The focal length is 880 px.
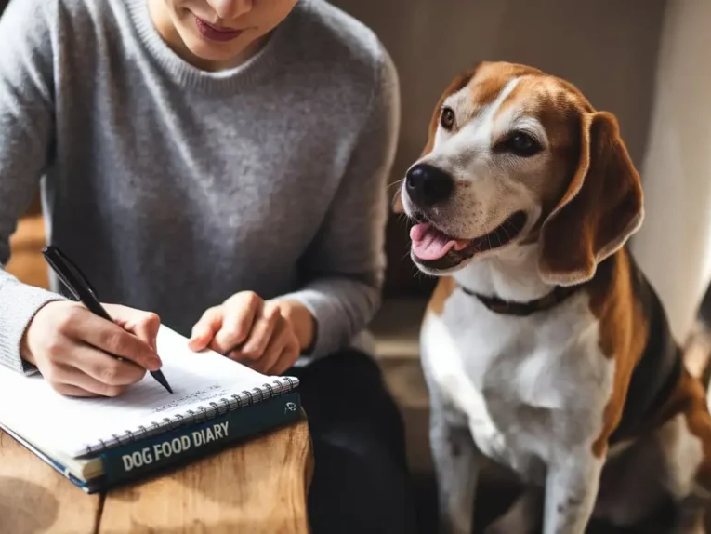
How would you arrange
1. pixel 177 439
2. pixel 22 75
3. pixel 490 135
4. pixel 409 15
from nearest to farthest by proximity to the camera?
pixel 177 439 → pixel 490 135 → pixel 22 75 → pixel 409 15

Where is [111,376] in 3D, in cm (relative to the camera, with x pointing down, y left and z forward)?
(9, 21, 74)

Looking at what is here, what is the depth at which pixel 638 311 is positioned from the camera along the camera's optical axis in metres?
1.09

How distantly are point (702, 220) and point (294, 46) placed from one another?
0.79 metres

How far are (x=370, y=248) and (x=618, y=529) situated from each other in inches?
23.9

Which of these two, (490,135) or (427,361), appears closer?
(490,135)

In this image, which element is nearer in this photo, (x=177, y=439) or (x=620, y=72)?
(x=177, y=439)

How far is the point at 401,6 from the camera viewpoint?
1.66 metres

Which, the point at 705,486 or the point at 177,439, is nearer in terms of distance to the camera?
the point at 177,439

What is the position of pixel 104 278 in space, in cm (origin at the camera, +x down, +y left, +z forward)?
(2, 35, 121)

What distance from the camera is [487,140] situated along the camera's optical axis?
89 cm

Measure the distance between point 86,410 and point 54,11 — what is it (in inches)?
22.1

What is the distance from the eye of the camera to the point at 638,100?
5.73 feet

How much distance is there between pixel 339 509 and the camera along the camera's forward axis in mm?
929

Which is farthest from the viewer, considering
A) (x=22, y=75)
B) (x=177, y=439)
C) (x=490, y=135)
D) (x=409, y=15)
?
(x=409, y=15)

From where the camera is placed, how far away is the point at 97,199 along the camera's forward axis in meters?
1.16

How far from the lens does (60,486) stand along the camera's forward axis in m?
0.67

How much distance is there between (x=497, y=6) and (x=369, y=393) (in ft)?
2.94

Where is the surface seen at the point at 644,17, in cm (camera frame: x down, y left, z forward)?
(-47, -54, 168)

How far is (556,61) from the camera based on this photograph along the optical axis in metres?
1.71

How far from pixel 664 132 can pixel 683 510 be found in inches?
29.6

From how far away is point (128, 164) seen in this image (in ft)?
3.68

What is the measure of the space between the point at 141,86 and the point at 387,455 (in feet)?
1.82
